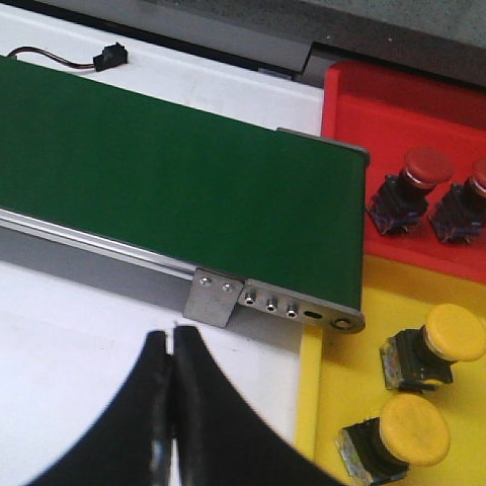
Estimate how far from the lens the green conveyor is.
about 366 millimetres
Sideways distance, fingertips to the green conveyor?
left 43 millimetres
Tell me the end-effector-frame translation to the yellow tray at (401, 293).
right 188 millimetres, down 118 millimetres and forward 262 millimetres
